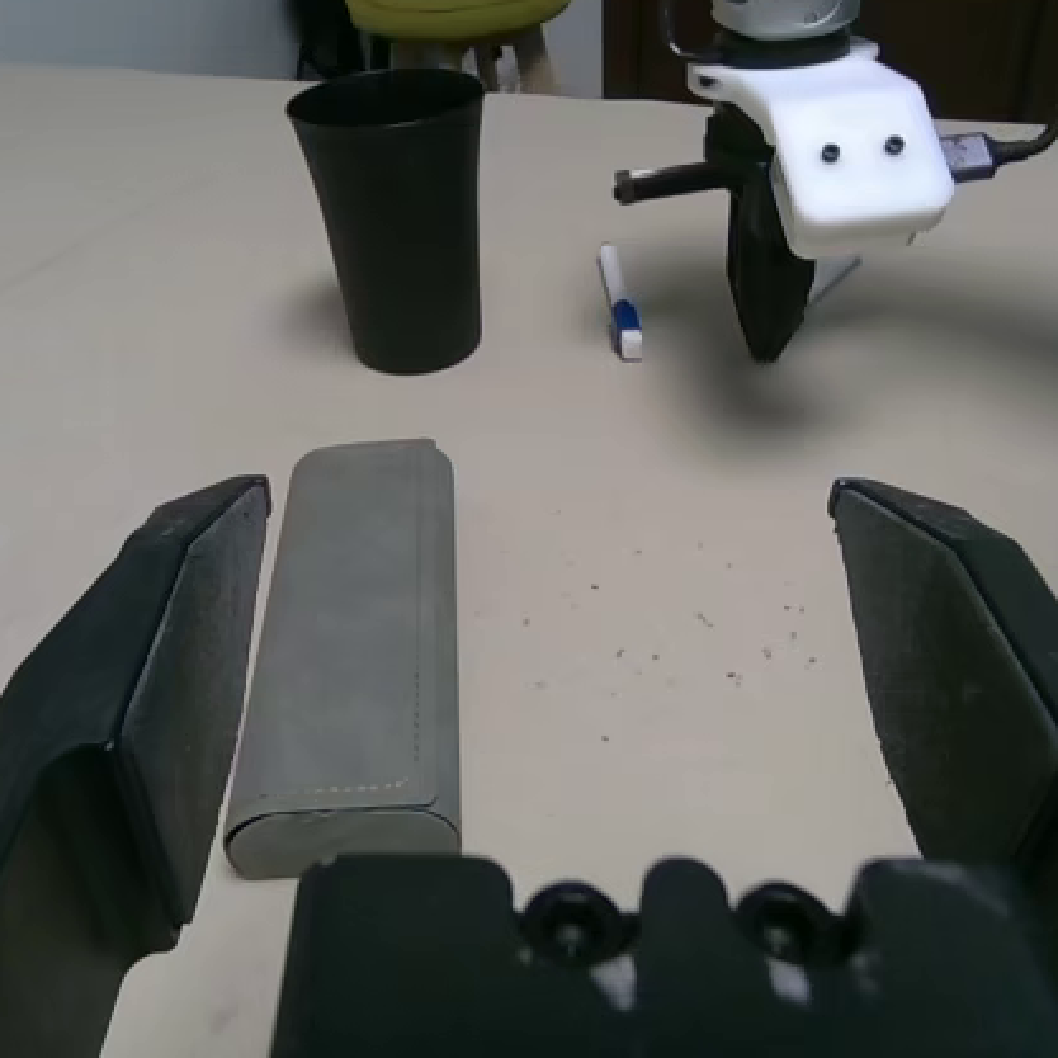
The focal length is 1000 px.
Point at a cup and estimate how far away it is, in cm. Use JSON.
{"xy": [386, 138], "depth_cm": 36.8}
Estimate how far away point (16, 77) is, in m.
0.979
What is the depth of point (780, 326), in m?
0.365
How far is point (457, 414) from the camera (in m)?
0.415
